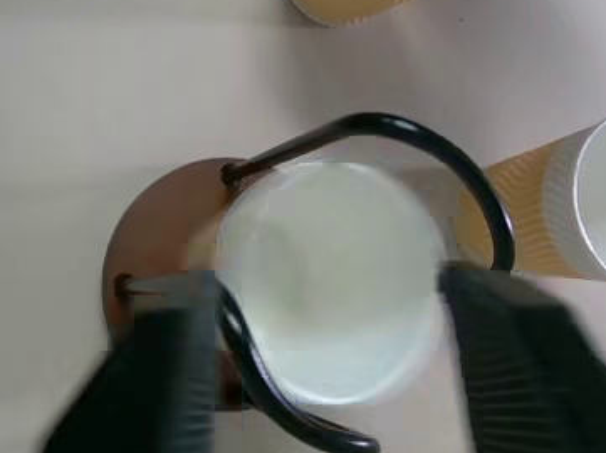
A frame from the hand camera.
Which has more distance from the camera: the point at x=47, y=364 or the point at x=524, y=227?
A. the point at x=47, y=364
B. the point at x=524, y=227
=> B. the point at x=524, y=227
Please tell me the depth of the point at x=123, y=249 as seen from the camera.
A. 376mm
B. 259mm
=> B. 259mm
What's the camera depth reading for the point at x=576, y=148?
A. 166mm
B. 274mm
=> B. 274mm
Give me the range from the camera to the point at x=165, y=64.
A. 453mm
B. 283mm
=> B. 283mm
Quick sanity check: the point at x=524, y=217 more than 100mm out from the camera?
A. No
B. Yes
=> B. Yes
